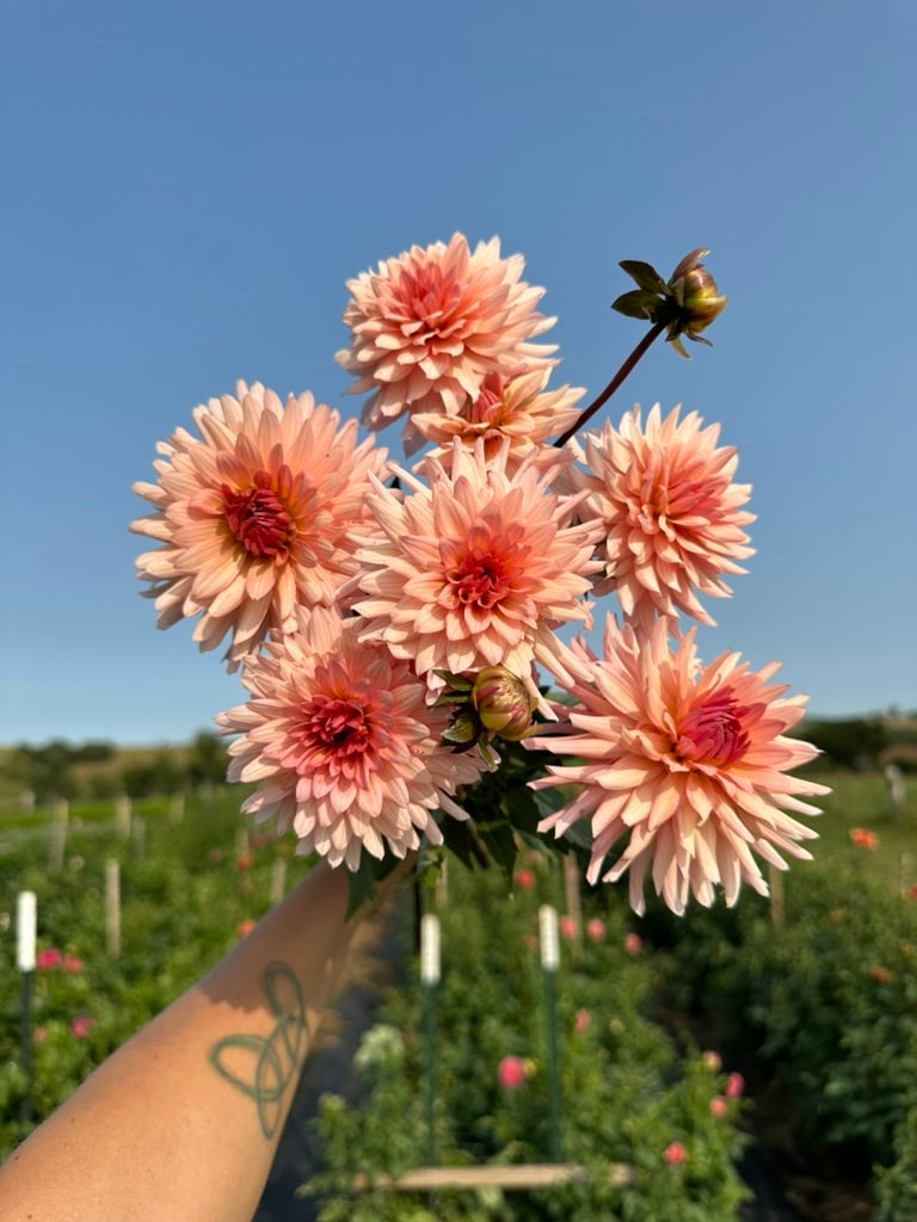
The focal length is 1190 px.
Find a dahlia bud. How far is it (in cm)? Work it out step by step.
Location: (674, 298)
Edges: (622, 294), (722, 309)
Size in pixels = √((722 - 622)² + (309 - 294)²) = 101 px
Physical size ≈ 4.9 cm
Distance = focal length · physical size / size in pixels = 1190 · 4.9 / 101 = 57.7 cm
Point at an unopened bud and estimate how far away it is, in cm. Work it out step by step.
Location: (696, 294)
Edges: (691, 252), (701, 329)
Size in pixels = √((701 - 691)² + (329 - 252)²) = 78 px
Physical size ≈ 3.8 cm
Distance = focal length · physical size / size in pixels = 1190 · 3.8 / 78 = 58.0 cm
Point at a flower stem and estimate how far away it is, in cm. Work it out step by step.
Location: (613, 383)
Edges: (560, 445), (664, 322)
Size in pixels = √((664 - 560)² + (445 - 322)²) = 161 px
Physical size ≈ 8.0 cm
Distance = focal length · physical size / size in pixels = 1190 · 8.0 / 161 = 59.1 cm
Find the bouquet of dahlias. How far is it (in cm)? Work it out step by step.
Location: (479, 596)
Edges: (259, 386), (763, 888)
Size in pixels = √((763 - 259)² + (888 - 386)²) = 711 px
Physical size ≈ 33.4 cm
Distance = focal length · physical size / size in pixels = 1190 · 33.4 / 711 = 55.9 cm
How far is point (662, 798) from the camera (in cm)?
52.7
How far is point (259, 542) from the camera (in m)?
0.582
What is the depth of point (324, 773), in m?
0.548
